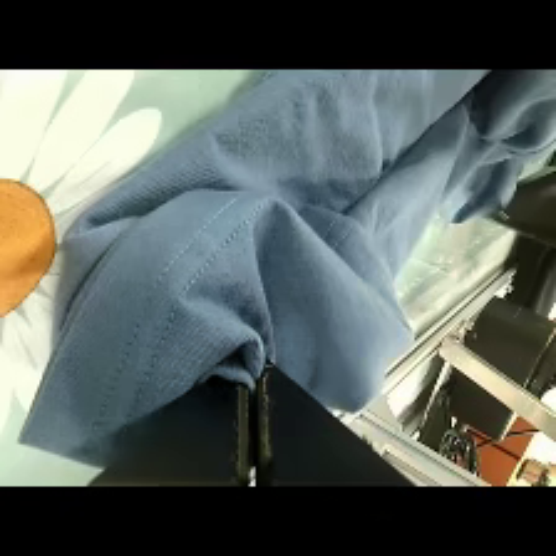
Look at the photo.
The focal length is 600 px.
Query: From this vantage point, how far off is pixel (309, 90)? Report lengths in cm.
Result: 19.6 cm.
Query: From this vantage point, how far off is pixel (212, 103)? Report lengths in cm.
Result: 18.9 cm.
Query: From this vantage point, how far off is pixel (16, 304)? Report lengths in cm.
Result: 16.0 cm.
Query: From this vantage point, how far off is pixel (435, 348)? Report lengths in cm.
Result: 55.2 cm.
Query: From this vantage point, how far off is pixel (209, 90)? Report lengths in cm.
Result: 18.6 cm.
